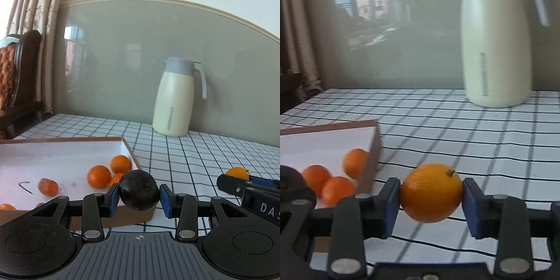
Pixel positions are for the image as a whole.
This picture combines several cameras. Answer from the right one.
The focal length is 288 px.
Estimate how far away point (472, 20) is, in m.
0.490
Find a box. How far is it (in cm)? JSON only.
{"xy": [292, 144], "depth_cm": 42.6}
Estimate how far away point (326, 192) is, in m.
0.287
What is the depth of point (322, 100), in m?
0.716
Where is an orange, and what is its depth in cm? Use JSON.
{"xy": [431, 192], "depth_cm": 13.0}
